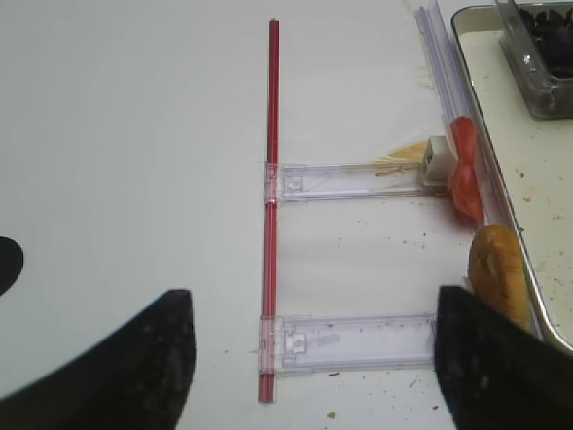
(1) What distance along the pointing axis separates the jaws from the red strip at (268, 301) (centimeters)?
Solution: roughly 20.1 centimeters
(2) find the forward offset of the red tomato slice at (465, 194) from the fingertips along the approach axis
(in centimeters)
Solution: roughly 23.4 centimeters
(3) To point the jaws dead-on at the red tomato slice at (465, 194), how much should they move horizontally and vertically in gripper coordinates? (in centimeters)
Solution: right: 11.6 centimeters / down: 4.9 centimeters
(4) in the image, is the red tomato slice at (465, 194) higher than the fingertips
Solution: yes
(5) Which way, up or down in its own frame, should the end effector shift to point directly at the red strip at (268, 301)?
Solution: down
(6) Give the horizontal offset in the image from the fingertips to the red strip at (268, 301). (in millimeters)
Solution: left: 31 millimeters
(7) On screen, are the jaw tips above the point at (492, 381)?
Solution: yes
